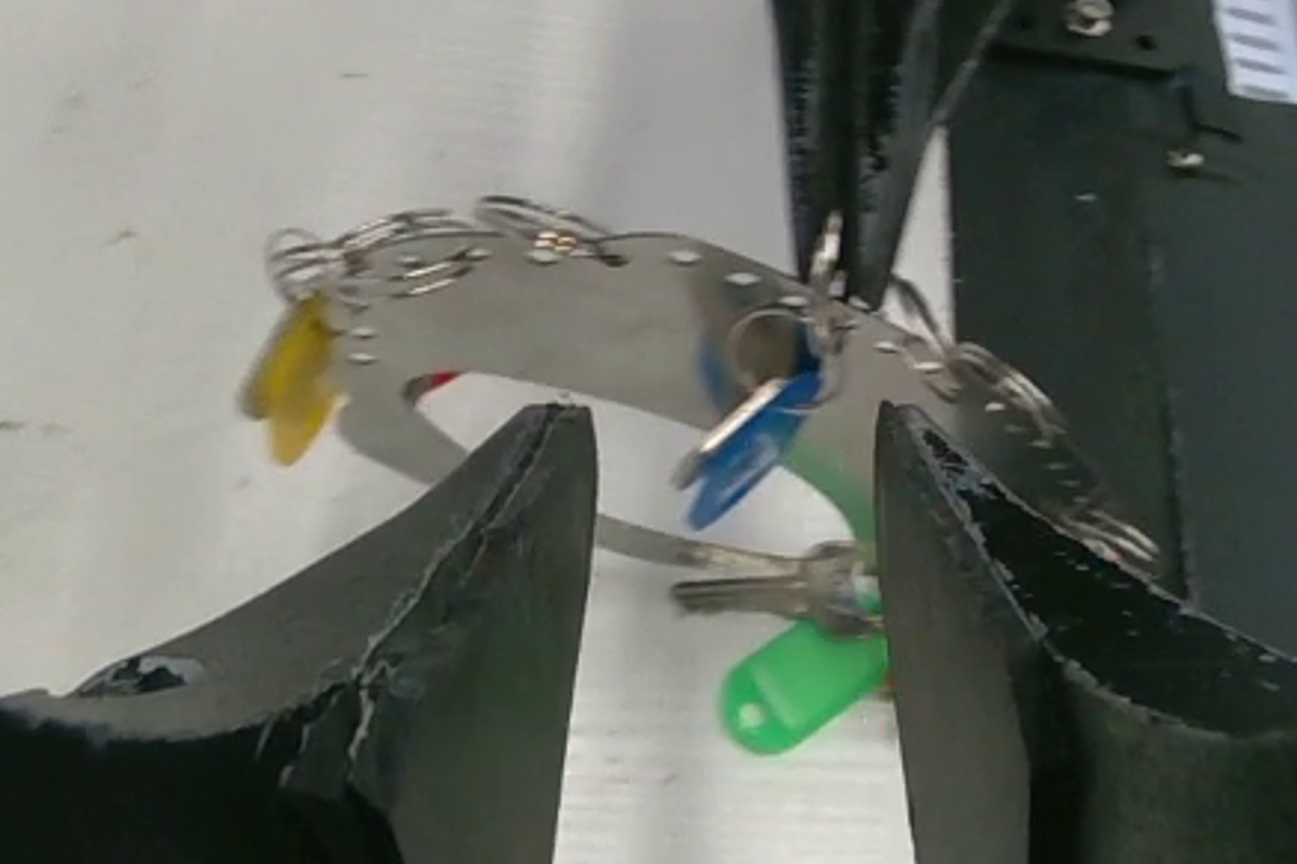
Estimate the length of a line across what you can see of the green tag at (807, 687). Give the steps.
Real size: about 2.3 cm
Endpoints: (774, 638), (830, 722)
Size in the image = sqrt((830 - 774)^2 + (722 - 638)^2) = 101 px
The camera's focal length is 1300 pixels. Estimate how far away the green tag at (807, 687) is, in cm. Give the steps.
Depth = focal length * real size / size in the image = 1300 * 2.3 / 101 = 29.6 cm
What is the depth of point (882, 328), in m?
0.190
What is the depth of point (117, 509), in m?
0.288
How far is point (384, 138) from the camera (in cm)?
34.3
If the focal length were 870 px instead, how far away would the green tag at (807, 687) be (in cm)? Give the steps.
Depth = focal length * real size / size in the image = 870 * 2.3 / 101 = 19.8 cm
